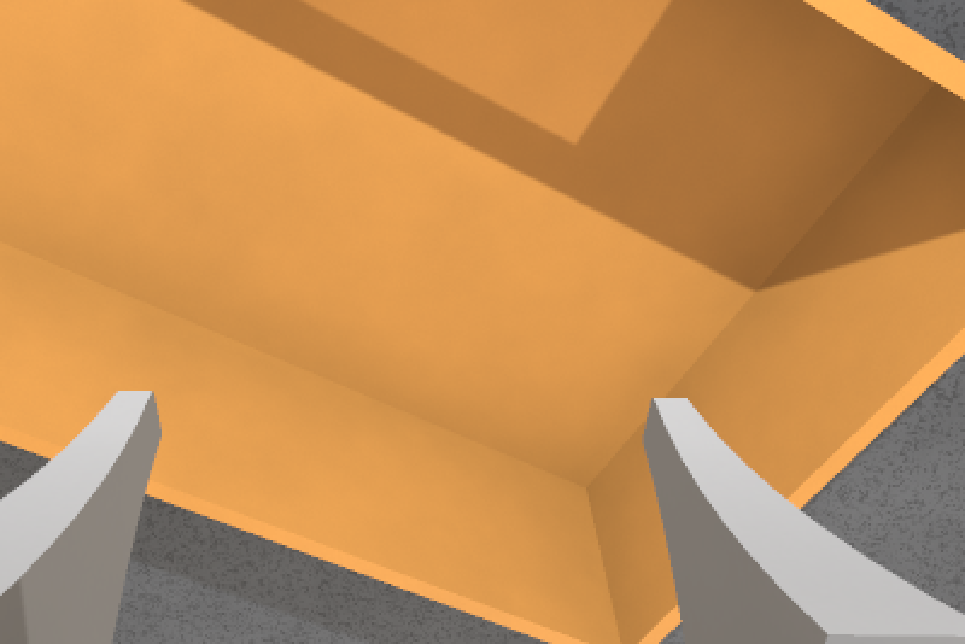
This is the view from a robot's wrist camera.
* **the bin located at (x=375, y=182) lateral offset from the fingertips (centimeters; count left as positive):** +1
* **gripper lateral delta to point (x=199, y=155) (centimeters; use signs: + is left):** +7
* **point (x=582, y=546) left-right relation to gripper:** right
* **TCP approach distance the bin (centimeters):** 18
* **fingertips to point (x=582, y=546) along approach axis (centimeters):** 14
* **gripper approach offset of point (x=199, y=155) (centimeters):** 18
